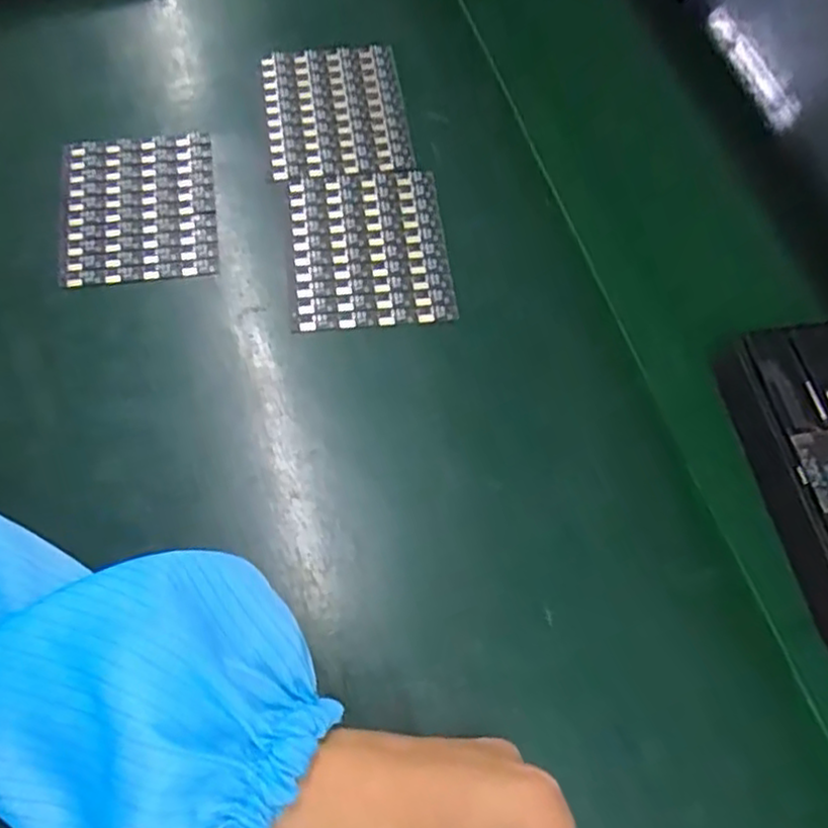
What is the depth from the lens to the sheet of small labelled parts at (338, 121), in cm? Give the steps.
Edges: (266, 118), (404, 105)
Physical size parallel to the image plane ≈ 8.3 cm
Size in the image = √((404 − 266)² + (118 − 105)²) = 139 px
Focal length ≈ 720 px
Distance from the camera = focal length × physical size / size in the image = 720 × 8.3 / 139 = 43.0 cm
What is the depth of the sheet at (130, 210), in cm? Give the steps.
Edges: (60, 210), (216, 210)
Physical size parallel to the image plane ≈ 8.7 cm
Size in the image = 216 − 60 = 156 px
Distance from the camera = focal length × physical size / size in the image = 720 × 8.7 / 156 = 40.2 cm
